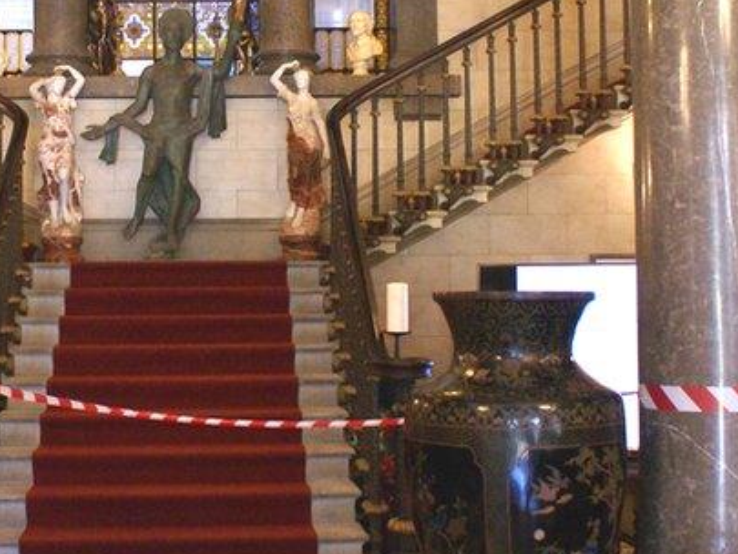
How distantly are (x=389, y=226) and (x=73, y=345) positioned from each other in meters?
2.47

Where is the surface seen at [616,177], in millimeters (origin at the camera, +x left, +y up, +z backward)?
(-1718, 696, -9369)

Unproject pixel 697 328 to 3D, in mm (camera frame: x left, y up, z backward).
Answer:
(-993, -157, -4123)

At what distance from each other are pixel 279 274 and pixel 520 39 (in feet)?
12.5

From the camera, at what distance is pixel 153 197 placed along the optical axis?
32.2 feet

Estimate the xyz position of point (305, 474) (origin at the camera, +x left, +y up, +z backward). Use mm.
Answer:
(309, -946, -6311)

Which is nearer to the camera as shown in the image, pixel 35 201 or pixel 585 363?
pixel 585 363

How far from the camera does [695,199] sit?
4143mm

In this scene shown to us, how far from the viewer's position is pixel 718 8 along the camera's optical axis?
4.20 m

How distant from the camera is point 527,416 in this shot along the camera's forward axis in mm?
4022

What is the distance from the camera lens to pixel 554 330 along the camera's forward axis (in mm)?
4205

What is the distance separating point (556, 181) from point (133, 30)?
468 cm

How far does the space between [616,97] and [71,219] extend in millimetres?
3727

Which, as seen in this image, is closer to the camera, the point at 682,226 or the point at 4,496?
the point at 682,226

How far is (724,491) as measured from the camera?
161 inches

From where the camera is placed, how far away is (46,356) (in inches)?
287

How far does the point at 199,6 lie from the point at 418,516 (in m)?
8.62

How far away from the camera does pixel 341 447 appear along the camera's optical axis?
647 centimetres

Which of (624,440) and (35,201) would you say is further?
(35,201)

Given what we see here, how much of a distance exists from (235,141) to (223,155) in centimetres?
16

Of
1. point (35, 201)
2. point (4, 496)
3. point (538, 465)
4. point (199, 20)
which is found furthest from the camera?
point (199, 20)

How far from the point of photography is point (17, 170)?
24.1 ft

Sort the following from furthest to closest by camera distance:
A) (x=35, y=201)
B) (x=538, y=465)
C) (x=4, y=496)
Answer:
(x=35, y=201) → (x=4, y=496) → (x=538, y=465)
